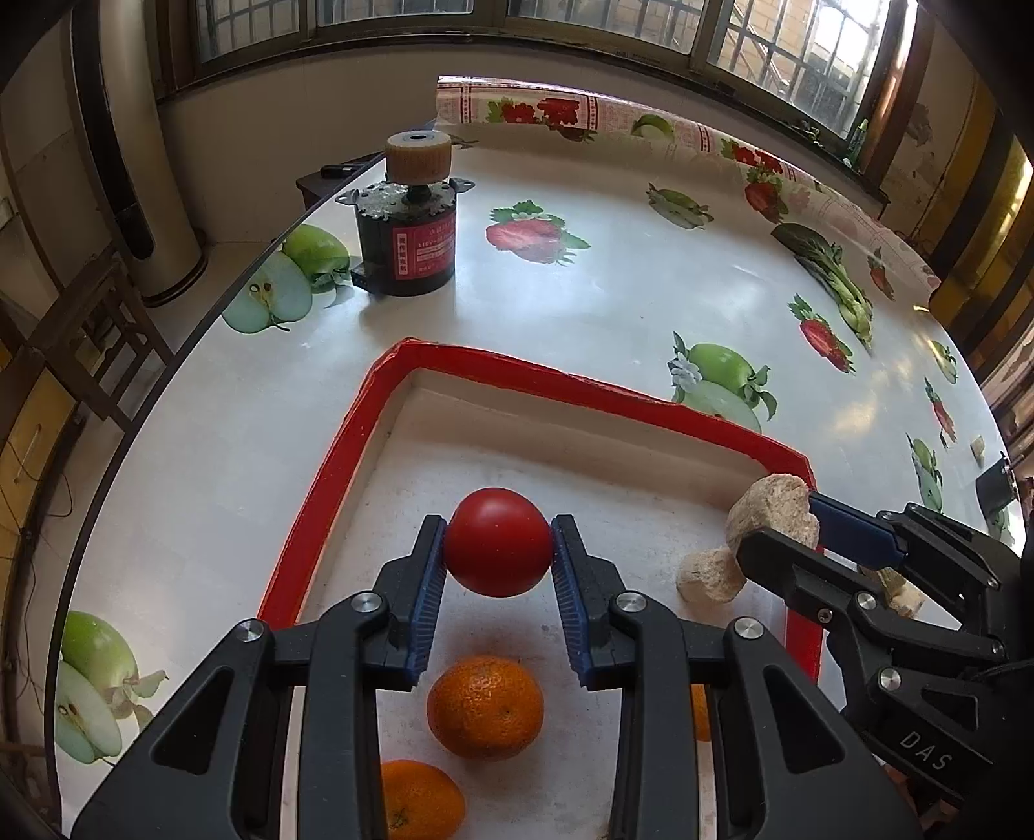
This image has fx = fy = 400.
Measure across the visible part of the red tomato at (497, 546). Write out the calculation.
Physical size ≈ 3.1 cm
Endpoints: (482, 595), (516, 492)
Size in the image = √((516 - 482)² + (595 - 492)²) = 108 px
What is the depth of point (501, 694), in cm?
9.4
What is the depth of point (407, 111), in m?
0.938
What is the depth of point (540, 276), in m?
0.240
